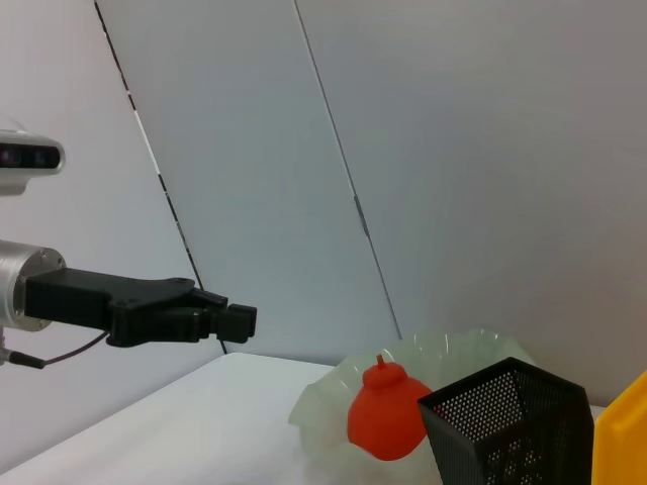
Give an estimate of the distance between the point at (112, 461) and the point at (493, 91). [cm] 58.1cm.
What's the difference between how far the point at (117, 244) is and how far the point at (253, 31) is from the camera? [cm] 21.5cm.
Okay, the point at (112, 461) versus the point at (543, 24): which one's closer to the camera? The point at (543, 24).
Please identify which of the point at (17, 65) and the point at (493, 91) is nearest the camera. The point at (493, 91).
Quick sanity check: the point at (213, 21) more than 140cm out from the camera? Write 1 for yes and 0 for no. 0
